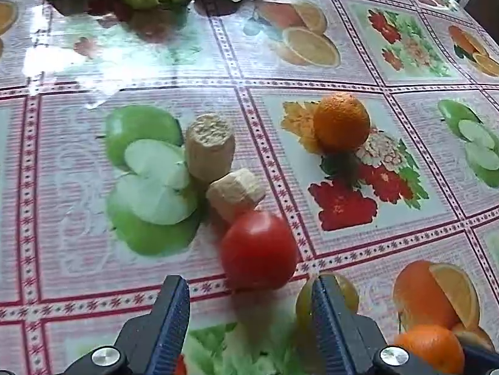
Range to the red tomato?
14.1 cm
What gripper opening do I need for the red tomato?
3.0 cm
